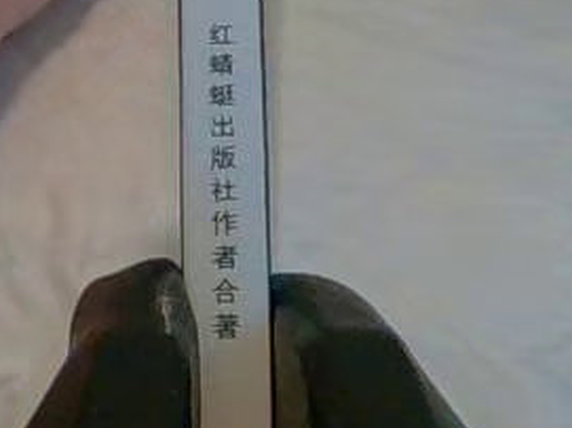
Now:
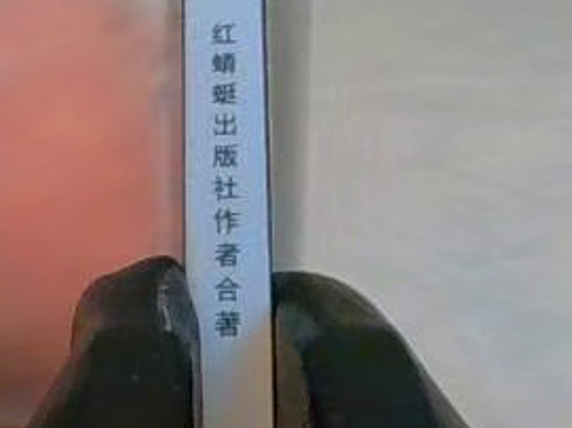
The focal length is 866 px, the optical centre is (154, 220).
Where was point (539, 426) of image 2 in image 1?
hidden
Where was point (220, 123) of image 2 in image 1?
moved
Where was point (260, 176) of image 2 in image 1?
moved
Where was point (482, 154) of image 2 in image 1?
[407, 94]
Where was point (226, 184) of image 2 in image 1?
moved
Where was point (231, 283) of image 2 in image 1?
moved
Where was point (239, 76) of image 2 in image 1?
moved
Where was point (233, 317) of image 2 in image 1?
moved
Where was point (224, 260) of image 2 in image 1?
moved
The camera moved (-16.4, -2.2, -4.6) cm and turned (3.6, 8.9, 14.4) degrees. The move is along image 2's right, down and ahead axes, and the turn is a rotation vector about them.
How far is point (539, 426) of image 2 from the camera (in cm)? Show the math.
In image 1: hidden, so can't triangulate
Depth by eye ≈ 38.1 cm
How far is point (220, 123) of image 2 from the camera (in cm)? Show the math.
In image 1: it moved, so can't triangulate
Depth by eye ≈ 9.5 cm
